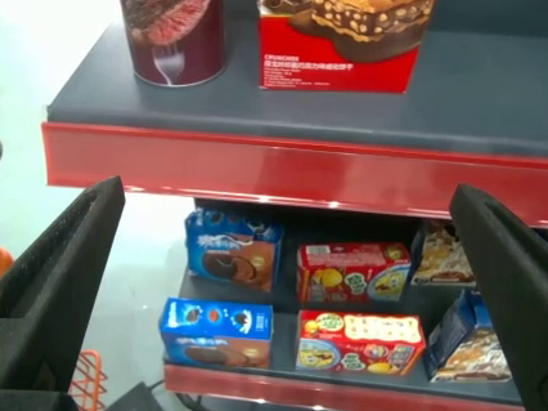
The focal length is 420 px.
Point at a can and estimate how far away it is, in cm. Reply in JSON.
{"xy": [171, 9], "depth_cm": 23.9}
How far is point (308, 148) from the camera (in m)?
0.25
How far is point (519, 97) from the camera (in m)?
0.27
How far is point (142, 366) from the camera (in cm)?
109.8
